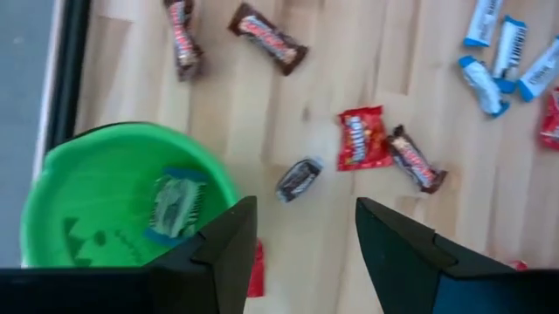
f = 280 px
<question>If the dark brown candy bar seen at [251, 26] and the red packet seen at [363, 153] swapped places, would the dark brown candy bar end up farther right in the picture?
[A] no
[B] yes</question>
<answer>[B] yes</answer>
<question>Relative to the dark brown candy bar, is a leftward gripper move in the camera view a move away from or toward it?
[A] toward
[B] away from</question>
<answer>[A] toward</answer>
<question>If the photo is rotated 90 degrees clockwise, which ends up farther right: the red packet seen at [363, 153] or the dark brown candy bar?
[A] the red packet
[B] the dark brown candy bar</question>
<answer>[B] the dark brown candy bar</answer>
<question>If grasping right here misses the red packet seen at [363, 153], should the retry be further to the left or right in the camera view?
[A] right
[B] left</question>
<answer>[A] right</answer>
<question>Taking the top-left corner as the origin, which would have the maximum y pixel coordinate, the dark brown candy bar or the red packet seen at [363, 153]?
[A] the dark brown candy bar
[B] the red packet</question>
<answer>[B] the red packet</answer>
